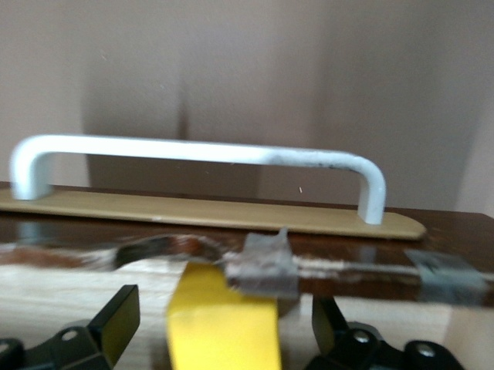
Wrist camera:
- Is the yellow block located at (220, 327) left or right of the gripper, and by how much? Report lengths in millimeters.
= left by 3
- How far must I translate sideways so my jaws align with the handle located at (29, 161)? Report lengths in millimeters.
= left by 89
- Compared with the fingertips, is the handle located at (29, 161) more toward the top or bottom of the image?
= top
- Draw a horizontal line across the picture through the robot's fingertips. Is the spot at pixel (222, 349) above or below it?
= below
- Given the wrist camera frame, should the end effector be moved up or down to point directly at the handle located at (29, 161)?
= up
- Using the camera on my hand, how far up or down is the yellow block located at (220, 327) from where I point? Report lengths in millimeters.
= down by 3
